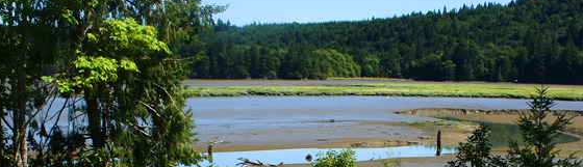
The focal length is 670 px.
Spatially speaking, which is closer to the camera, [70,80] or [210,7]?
[70,80]

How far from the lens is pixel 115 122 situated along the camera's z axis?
1449cm

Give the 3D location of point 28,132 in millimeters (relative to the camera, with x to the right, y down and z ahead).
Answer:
(-5117, 962, 13578)

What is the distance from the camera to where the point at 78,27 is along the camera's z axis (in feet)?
42.2

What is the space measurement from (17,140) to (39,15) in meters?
2.24

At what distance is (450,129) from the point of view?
43345 mm

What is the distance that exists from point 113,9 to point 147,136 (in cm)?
276

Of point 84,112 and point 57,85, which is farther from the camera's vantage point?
point 84,112

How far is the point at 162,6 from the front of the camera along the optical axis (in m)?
14.2

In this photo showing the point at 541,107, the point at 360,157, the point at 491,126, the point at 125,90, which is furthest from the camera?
the point at 491,126

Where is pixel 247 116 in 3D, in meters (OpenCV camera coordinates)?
(-3.41, 2.61, 52.79)

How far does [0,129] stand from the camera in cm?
1232

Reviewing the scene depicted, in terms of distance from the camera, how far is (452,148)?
33.2m

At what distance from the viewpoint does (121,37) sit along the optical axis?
1146cm

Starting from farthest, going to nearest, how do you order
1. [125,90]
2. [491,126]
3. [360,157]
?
[491,126] → [360,157] → [125,90]

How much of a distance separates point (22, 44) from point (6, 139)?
2400mm

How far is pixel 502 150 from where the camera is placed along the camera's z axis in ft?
101

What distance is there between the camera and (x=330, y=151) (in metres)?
15.0

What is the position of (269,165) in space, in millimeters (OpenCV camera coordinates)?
(-861, 3254, 26568)

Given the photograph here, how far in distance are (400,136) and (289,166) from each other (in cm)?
1395

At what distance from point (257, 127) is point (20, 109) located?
32030mm

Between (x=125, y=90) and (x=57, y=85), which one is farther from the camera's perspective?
(x=125, y=90)

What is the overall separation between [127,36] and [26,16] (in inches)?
67.2
